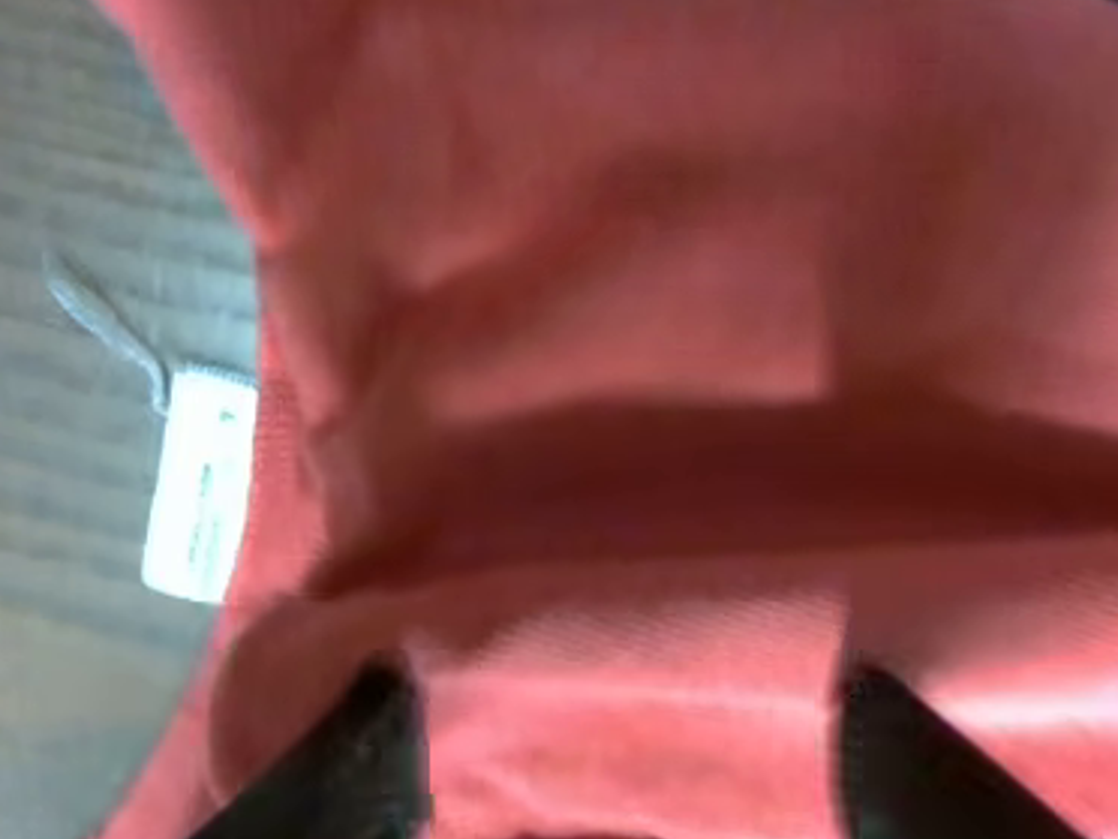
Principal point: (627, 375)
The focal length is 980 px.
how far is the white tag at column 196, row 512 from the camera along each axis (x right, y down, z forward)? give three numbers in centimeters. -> -5.4, 1.7, 12.1
